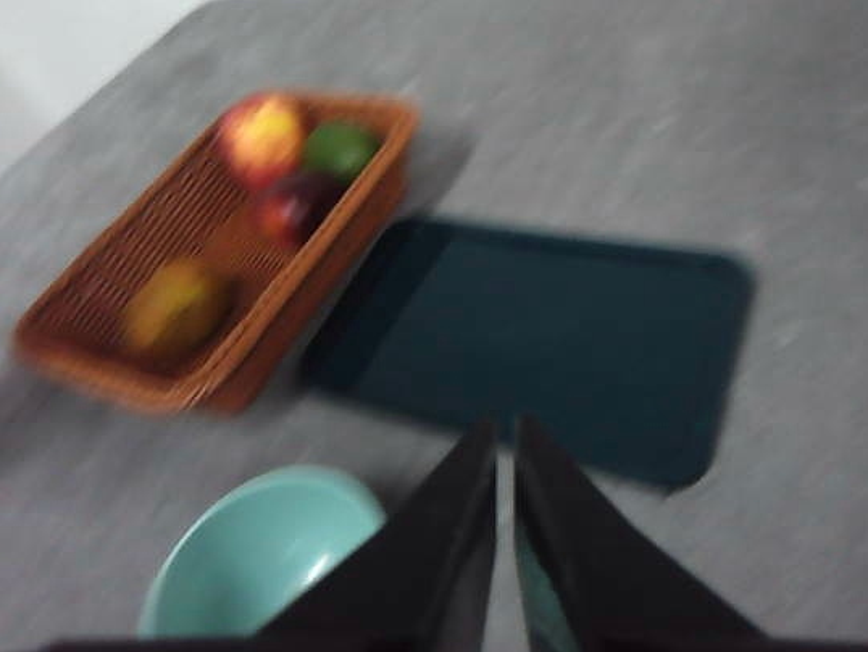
Operator: In this wrist-cam shot, is the bowl @ (x=275, y=534) on the left or the right side of the fingers?
Robot: left
Operator: Left/right offset of the dark teal plate @ (x=462, y=325) with respect to the end effector?
Robot: left 1.0in
Operator: Teleop check — nudging the hand 4in forward, would it still be short of the bowl @ (x=275, y=534)?
Robot: yep
